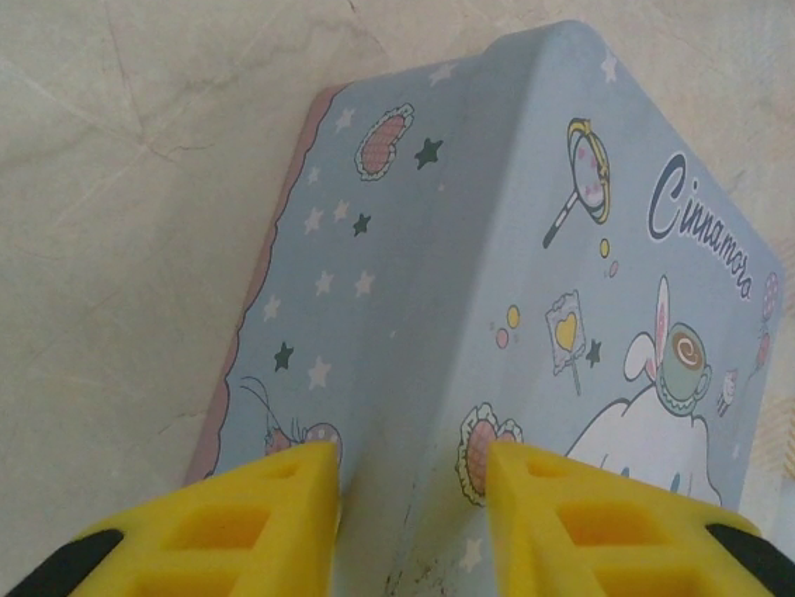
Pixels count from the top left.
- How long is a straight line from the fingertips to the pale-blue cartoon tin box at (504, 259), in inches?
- approx. 1.5 inches
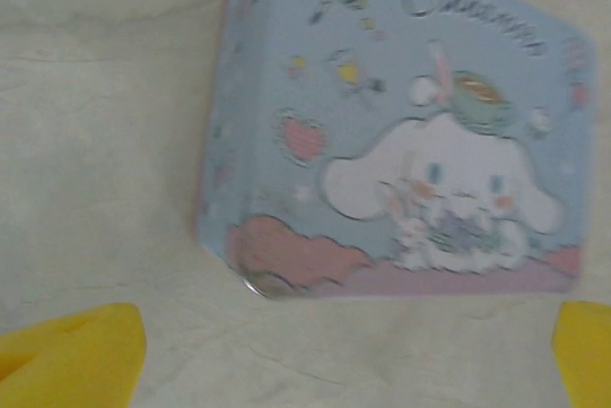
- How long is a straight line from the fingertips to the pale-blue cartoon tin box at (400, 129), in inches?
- approx. 3.3 inches
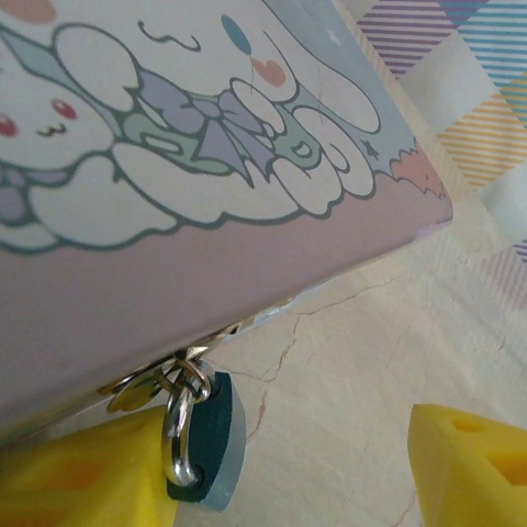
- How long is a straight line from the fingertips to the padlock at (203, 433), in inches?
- approx. 0.8 inches
